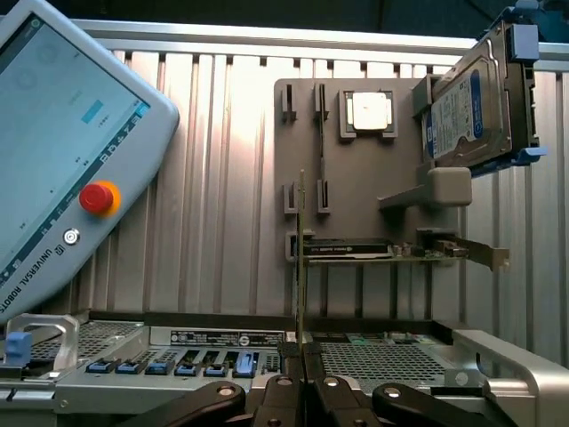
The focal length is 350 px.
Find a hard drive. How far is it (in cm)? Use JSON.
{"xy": [478, 120], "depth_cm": 28.8}
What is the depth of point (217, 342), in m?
0.371
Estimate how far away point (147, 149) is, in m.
0.363
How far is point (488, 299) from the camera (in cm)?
40.0
